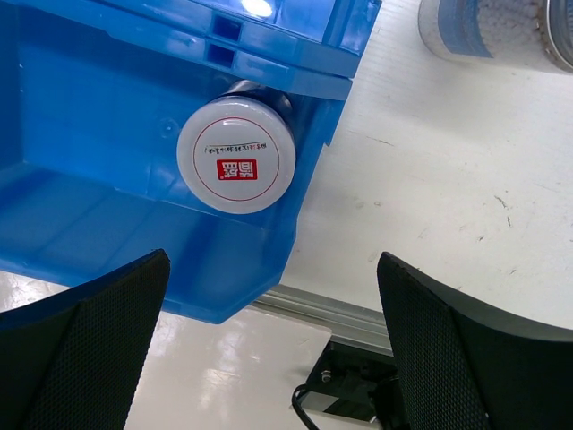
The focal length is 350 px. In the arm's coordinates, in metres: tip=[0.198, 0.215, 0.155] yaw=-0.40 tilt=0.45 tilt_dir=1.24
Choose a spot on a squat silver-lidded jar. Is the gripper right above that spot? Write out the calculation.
Squat silver-lidded jar: at (516, 33)
Spot straight below the gripper: (282, 186)
Gap right in the picture ≈ 0.092 m
Gap up in the picture ≈ 0.087 m
Picture right, in the arm's axes = (cos(yaw), sin(yaw)) = (cos(-0.40), sin(-0.40)) = (0.921, -0.389)
Picture up, in the arm's axes = (-sin(yaw), cos(yaw)) = (0.389, 0.921)
Move = gap right × picture right + gap up × picture up = 0.092 × (0.921, -0.389) + 0.087 × (0.389, 0.921) = (0.119, 0.044) m
Goal = tip + move = (0.198, 0.215) + (0.119, 0.044) = (0.317, 0.259) m
Distance to move = √(0.119² + 0.044²) = 0.127 m
Lined up (within 0.02 m)? 0.127 ≥ 0.02, so no
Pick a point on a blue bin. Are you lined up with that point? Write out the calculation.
Blue bin: at (96, 105)
Spot straight below the gripper: (282, 186)
Gap right in the picture ≈ -0.143 m
Gap up in the picture ≈ 0.045 m
Picture right, in the arm's axes = (cos(yaw), sin(yaw)) = (cos(-0.40), sin(-0.40)) = (0.921, -0.389)
Picture up, in the arm's axes = (-sin(yaw), cos(yaw)) = (0.389, 0.921)
Move = gap right × picture right + gap up × picture up = -0.143 × (0.921, -0.389) + 0.045 × (0.389, 0.921) = (-0.114, 0.097) m
Goal = tip + move = (0.198, 0.215) + (-0.114, 0.097) = (0.084, 0.312) m
Distance to move = √((-0.114)² + 0.097²) = 0.150 m
Lined up (within 0.02 m)? 0.150 ≥ 0.02, so no
